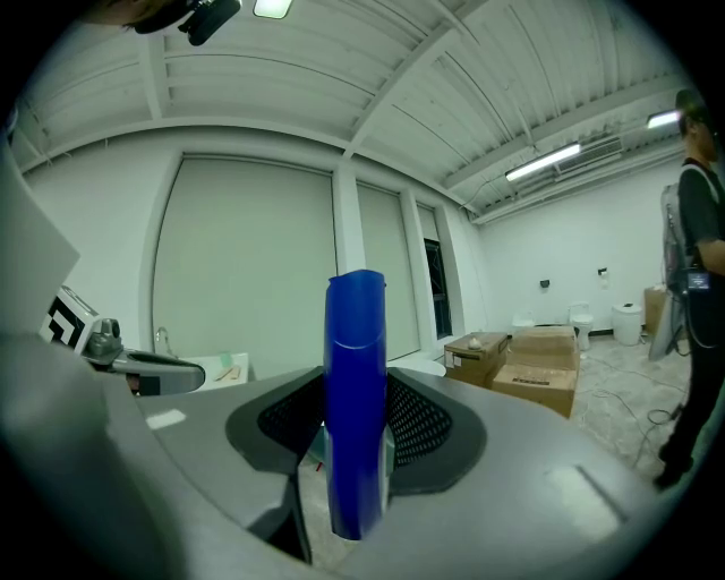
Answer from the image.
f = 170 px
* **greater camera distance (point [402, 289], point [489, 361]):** Point [402, 289].
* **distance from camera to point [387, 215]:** 2.03 m.
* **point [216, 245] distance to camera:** 1.09 m.
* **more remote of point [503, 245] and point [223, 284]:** Point [503, 245].
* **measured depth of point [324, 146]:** 1.48 m.
